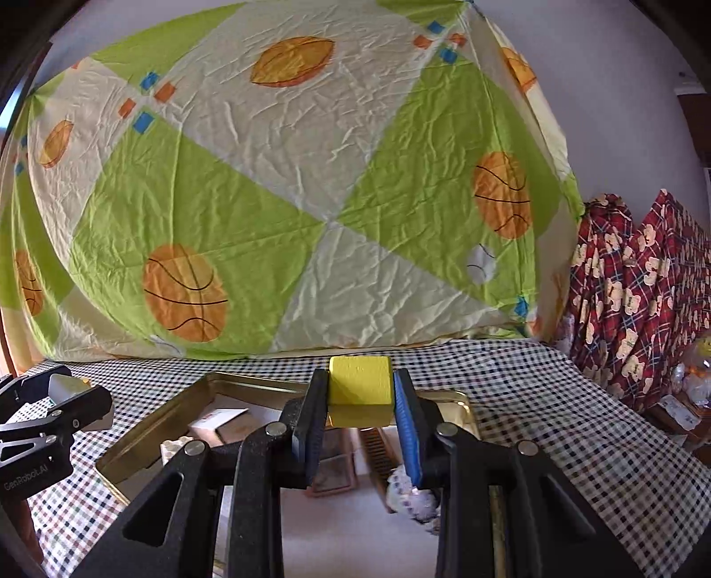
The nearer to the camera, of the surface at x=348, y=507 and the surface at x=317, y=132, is the surface at x=348, y=507.
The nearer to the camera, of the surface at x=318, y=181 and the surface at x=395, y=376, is the surface at x=395, y=376.
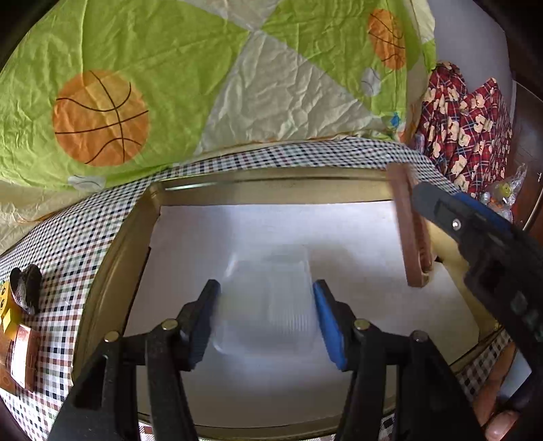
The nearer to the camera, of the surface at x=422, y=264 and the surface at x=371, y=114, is the surface at x=422, y=264.
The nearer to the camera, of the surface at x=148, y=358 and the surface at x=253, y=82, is the surface at x=148, y=358.
